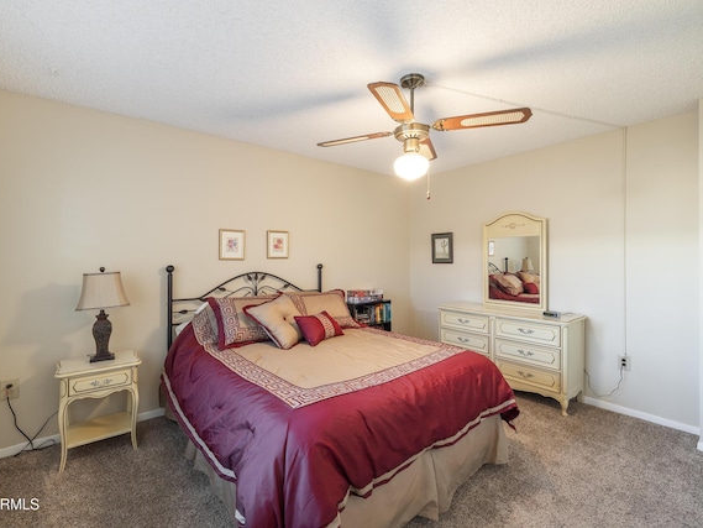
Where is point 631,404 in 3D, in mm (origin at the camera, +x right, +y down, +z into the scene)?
(2438, 1225, 2994)

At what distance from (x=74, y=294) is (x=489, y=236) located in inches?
156

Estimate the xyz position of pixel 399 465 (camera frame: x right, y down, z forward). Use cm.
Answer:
(23, 95, 161)

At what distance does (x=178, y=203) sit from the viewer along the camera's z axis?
9.72ft

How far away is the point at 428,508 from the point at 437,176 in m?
3.72

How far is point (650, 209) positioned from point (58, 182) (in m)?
4.69

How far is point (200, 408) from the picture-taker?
198 centimetres

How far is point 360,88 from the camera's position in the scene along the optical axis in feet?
7.56

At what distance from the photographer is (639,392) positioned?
2.96 meters

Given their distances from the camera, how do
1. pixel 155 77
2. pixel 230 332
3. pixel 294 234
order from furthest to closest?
pixel 294 234
pixel 230 332
pixel 155 77

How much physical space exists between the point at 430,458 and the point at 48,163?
126 inches

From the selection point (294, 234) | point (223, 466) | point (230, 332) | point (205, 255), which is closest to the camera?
point (223, 466)

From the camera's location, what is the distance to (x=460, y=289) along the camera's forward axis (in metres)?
4.26

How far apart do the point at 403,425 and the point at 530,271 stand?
264cm

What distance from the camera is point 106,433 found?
2.32m

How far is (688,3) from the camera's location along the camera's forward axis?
1573mm

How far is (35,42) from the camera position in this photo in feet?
5.95

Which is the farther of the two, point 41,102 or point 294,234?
point 294,234

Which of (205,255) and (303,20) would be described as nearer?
(303,20)

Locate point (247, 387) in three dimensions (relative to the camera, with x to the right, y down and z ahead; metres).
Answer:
(-0.55, 0.65, 1.79)

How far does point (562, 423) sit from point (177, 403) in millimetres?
3003

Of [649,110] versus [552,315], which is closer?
[649,110]

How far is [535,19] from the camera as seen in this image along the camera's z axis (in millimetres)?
1671
